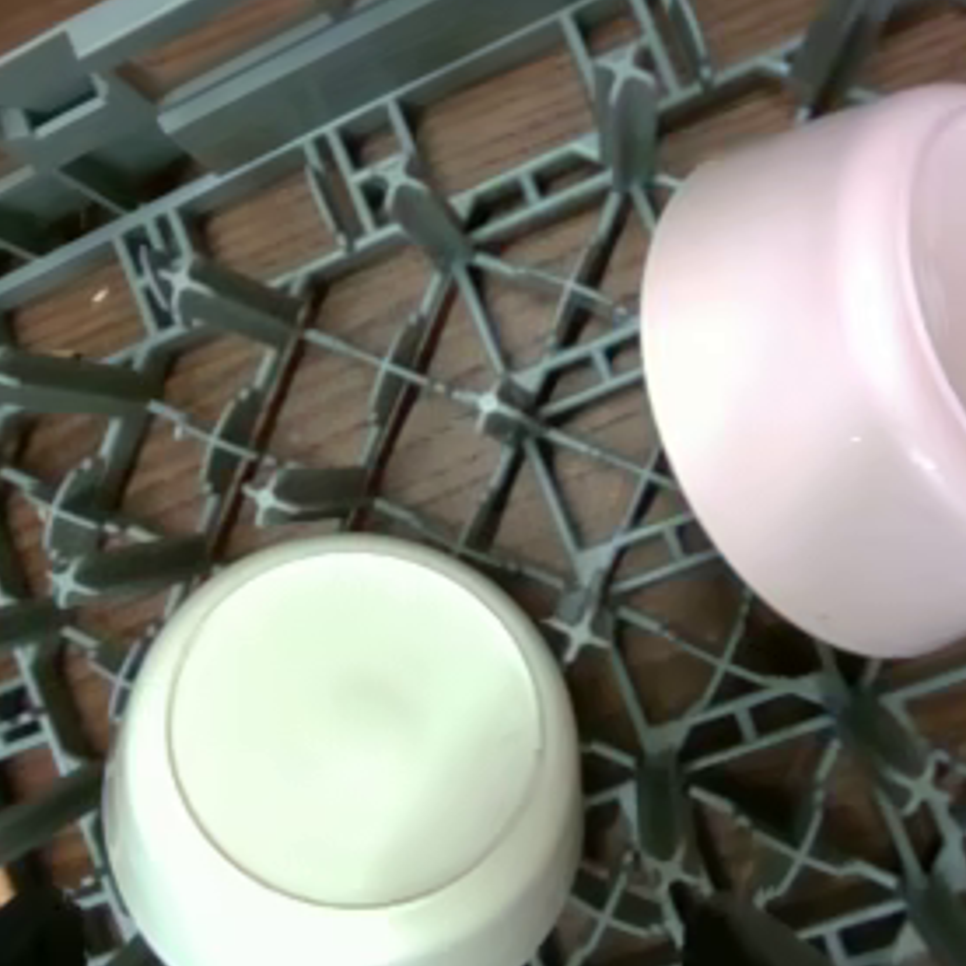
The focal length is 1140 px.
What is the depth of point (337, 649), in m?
0.251
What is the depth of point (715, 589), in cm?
30.8
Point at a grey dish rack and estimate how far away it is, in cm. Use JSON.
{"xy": [292, 313], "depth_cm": 31.8}
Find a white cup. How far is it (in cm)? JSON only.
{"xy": [915, 327], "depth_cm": 19.0}
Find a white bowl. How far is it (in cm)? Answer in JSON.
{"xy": [337, 806], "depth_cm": 23.5}
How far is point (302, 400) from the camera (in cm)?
34.0
